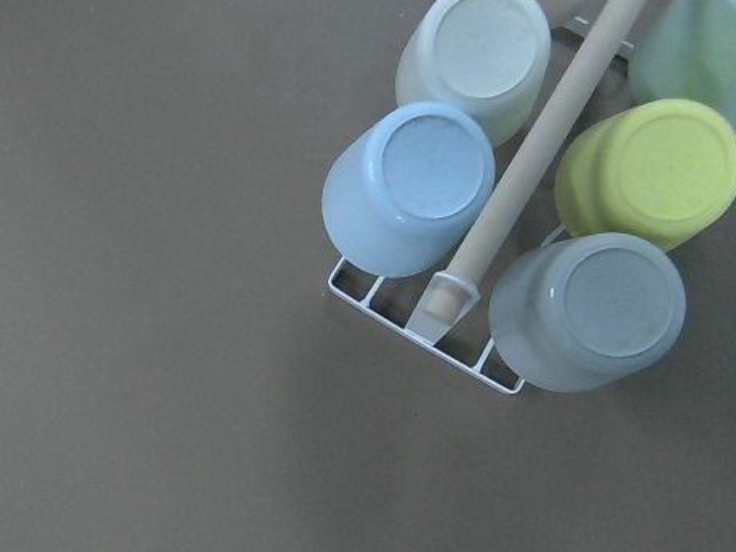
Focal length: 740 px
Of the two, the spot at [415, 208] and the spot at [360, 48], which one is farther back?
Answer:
the spot at [360, 48]
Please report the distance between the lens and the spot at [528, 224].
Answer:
18.7 in
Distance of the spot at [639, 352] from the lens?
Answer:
12.2 in
